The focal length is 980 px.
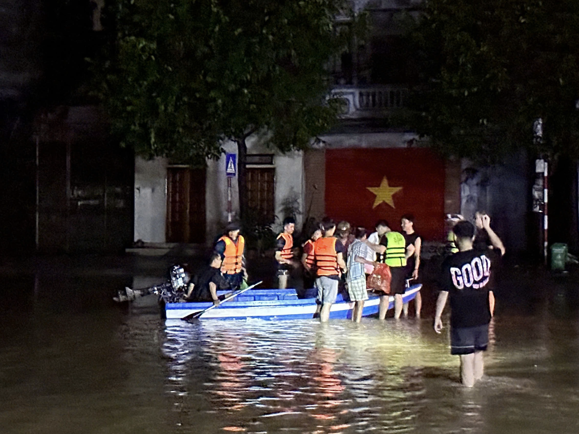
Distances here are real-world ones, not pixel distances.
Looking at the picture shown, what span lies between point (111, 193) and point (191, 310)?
1584cm

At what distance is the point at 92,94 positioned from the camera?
2556 cm

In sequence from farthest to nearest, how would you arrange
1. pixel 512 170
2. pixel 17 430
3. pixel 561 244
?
pixel 512 170 > pixel 561 244 > pixel 17 430

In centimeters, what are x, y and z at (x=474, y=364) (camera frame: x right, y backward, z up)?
(179, -952, -142)

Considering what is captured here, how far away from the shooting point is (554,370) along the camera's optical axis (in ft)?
34.7

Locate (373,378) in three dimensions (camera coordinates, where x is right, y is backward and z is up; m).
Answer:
(0.85, -9.97, -1.63)

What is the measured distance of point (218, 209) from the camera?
1131 inches

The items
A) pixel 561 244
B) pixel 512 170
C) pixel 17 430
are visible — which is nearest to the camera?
pixel 17 430

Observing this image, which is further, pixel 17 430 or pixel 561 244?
pixel 561 244

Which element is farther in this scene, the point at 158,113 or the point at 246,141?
the point at 246,141

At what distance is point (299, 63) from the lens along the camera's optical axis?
2438 centimetres

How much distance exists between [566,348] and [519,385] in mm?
2739

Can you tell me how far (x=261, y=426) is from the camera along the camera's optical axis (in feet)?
26.2

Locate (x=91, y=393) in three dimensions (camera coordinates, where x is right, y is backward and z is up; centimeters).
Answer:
(-186, -925, -166)

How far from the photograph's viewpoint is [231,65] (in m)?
23.2

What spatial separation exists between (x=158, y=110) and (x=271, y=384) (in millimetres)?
15178

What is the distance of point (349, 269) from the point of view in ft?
45.5

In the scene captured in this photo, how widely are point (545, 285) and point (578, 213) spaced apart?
527 cm

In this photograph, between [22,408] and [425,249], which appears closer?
[22,408]

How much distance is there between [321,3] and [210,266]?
11.0 m

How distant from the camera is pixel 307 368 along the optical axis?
10.5 meters

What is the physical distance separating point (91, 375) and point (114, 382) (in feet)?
1.82

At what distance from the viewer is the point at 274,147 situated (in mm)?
28045
